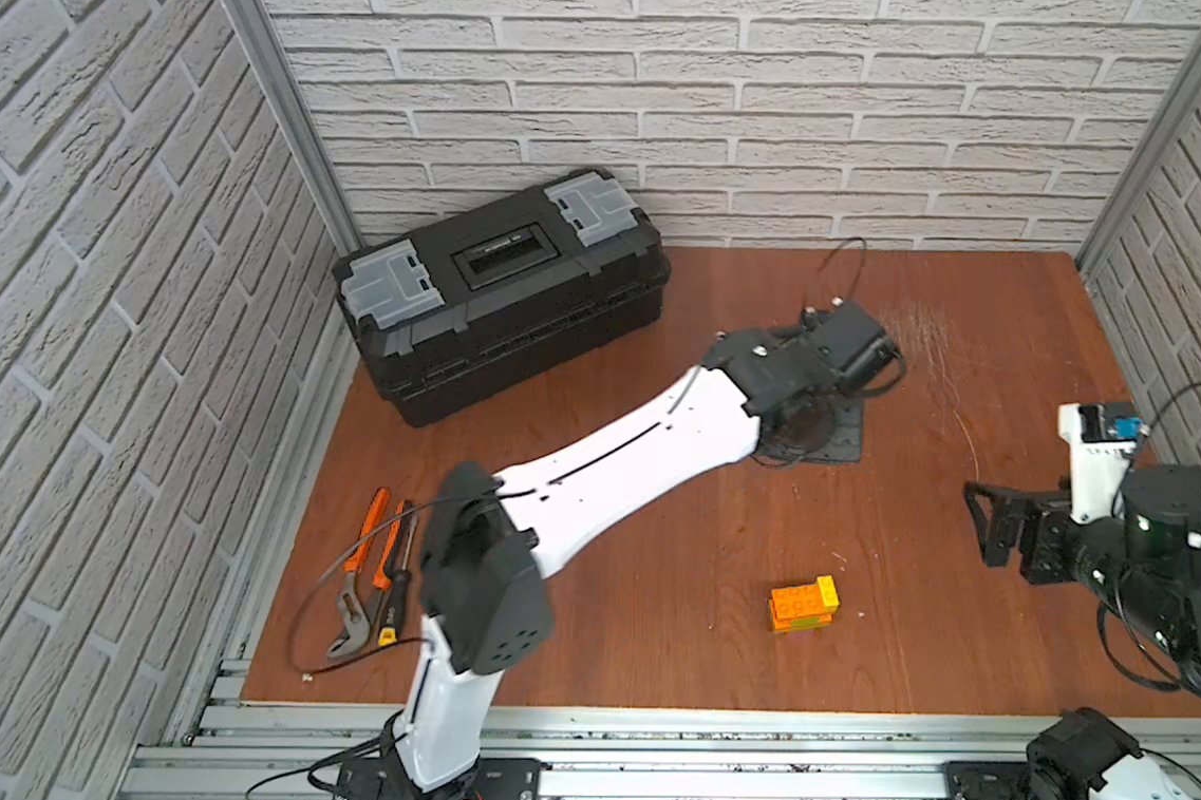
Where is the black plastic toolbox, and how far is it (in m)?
(566, 273), 0.980 m
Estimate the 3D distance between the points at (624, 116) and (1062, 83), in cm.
59.5
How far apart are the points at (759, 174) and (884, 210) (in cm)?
21.6
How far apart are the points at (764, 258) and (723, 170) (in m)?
0.170
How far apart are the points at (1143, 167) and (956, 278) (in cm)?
29.6
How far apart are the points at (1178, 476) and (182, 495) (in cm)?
94.3
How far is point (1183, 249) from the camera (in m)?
1.043
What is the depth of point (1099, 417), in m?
0.566
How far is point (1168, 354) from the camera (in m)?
1.072
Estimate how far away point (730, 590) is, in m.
0.897
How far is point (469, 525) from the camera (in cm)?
51.2
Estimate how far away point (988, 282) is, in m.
1.215
